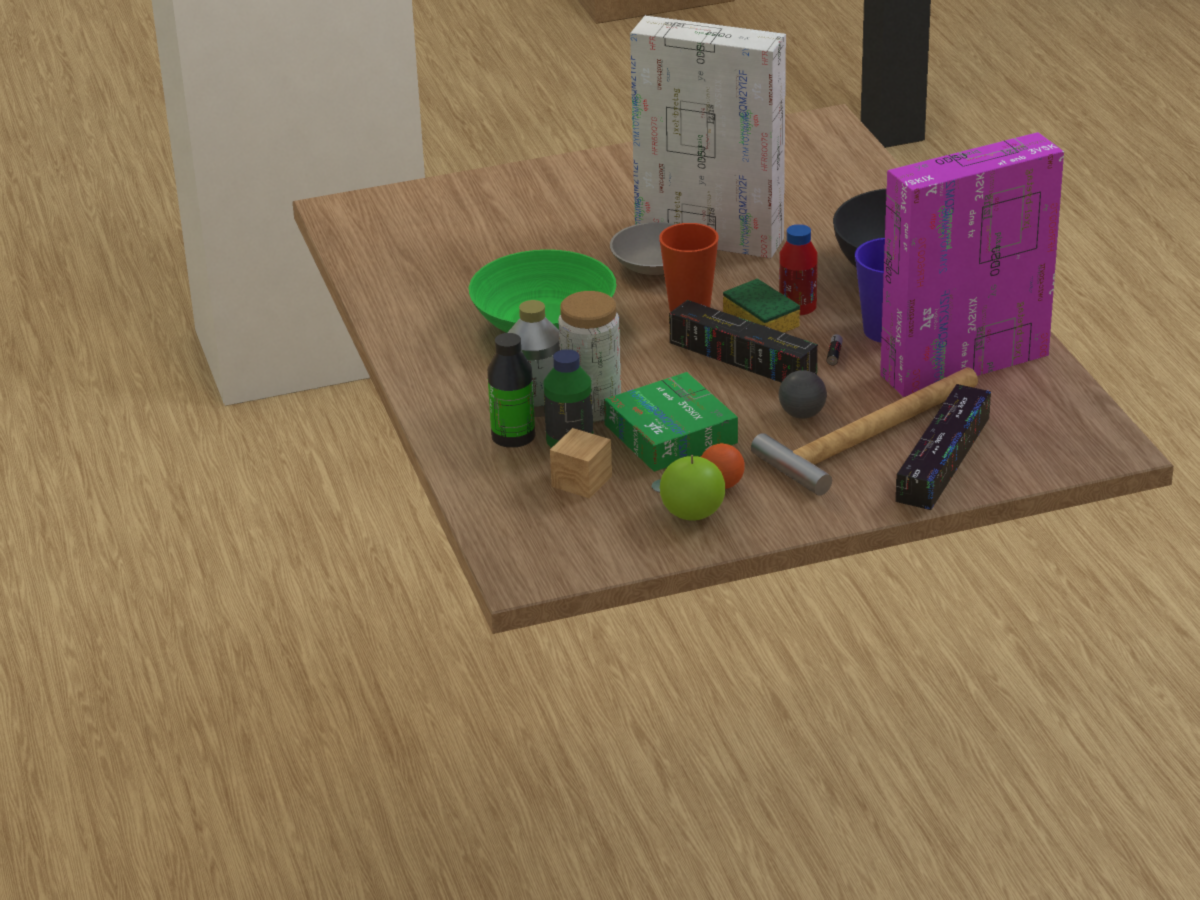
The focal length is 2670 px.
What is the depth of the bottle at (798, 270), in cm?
337.1
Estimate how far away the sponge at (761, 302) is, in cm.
343.3
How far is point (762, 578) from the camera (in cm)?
433.7
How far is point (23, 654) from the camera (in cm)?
422.7
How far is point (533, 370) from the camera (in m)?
3.128
